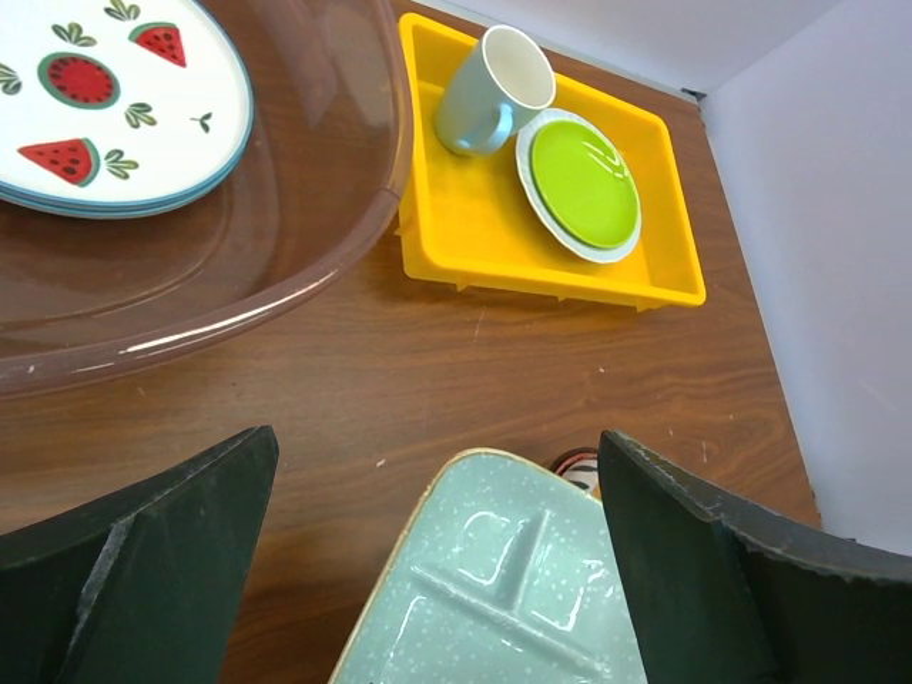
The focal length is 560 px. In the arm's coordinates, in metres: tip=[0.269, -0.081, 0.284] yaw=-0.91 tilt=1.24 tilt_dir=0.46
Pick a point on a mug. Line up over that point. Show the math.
Mug: at (505, 84)
Going straight down, the gripper lands at: (233, 501)
Gap right in the picture ≈ 0.168 m
Gap up in the picture ≈ 0.369 m
Picture right, in the arm's axes = (cos(yaw), sin(yaw)) = (cos(-0.91), sin(-0.91)) = (0.614, -0.790)
Picture up, in the arm's axes = (-sin(yaw), cos(yaw)) = (0.790, 0.614)
Move = gap right · picture right + gap up · picture up = 0.168 · (0.614, -0.790) + 0.369 · (0.790, 0.614) = (0.395, 0.094) m
Target = tip + move = (0.269, -0.081) + (0.395, 0.094) = (0.664, 0.013) m
Length of the move = √(0.395² + 0.094²) = 0.406 m
Lined up already (within 0.02 m)? 0.406 ≥ 0.02, so no
